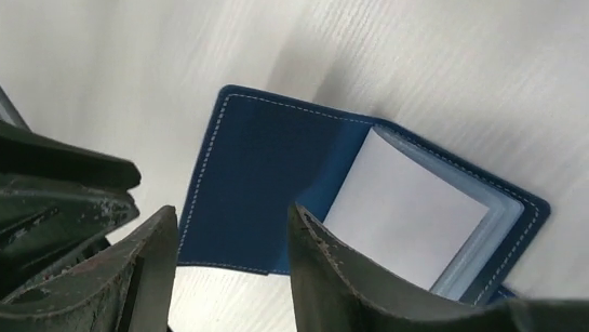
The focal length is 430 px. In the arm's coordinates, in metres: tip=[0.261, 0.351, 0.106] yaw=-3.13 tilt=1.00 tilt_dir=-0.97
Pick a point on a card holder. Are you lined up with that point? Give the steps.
Card holder: pixel (276, 153)
Spot straight below the gripper: (334, 187)
Error right in the image ≈ -0.016 m
Error up in the image ≈ 0.018 m
Image right, in the arm's axes = (cos(yaw), sin(yaw)) = (cos(-3.13), sin(-3.13)) = (-1.000, -0.012)
Image up, in the arm's axes = (-sin(yaw), cos(yaw)) = (0.012, -1.000)
Move = error right × image right + error up × image up = -0.016 × (-1.000, -0.012) + 0.018 × (0.012, -1.000) = (0.016, -0.018) m
New position = tip + move = (0.261, 0.351) + (0.016, -0.018) = (0.277, 0.333) m
Length of the move = √(0.016² + (-0.018)²) = 0.024 m
Lined up (within 0.02 m)? 0.024 ≥ 0.02, so no
